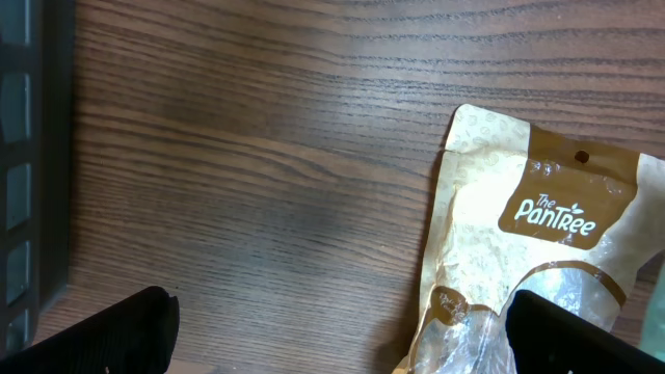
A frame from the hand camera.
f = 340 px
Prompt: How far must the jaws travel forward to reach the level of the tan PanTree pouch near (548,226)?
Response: 9.6 cm

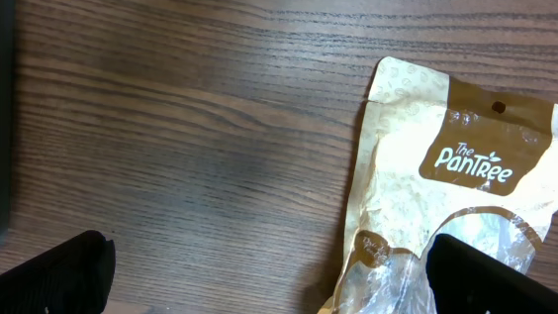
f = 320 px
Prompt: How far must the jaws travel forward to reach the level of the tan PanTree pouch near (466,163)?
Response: 9.7 cm

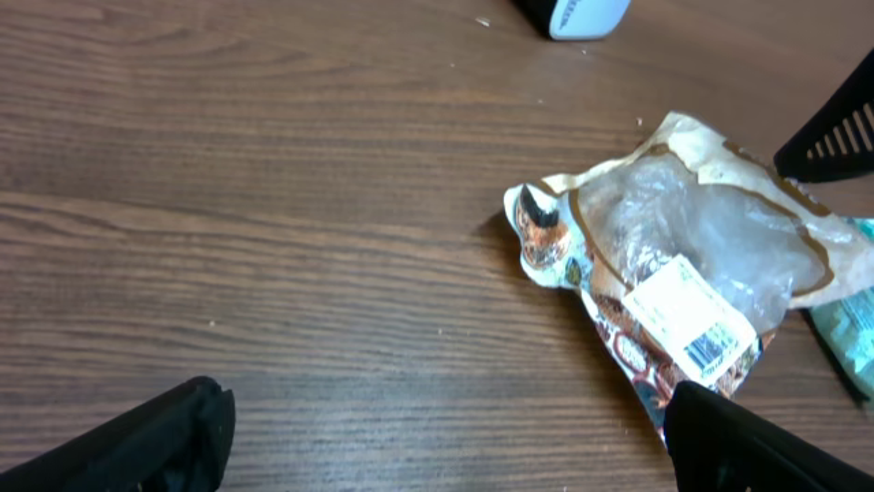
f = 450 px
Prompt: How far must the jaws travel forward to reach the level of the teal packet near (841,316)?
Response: 15.1 cm

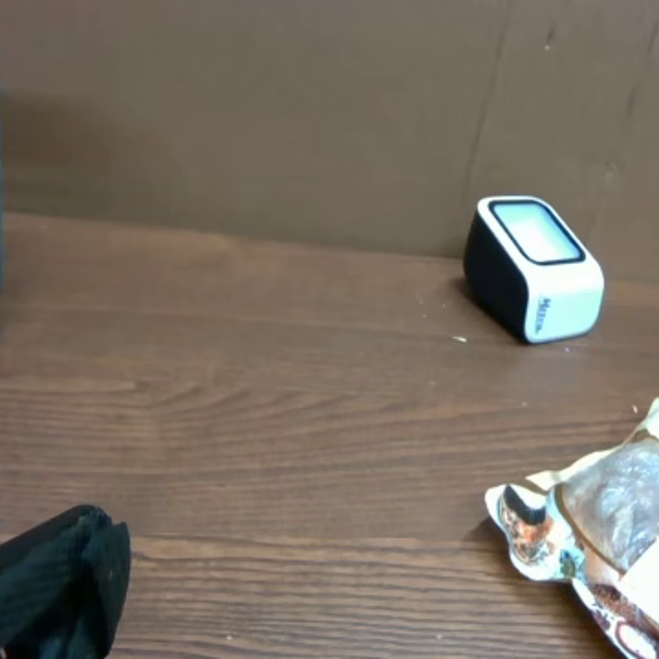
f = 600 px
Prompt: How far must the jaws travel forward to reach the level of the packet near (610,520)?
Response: 15.9 cm

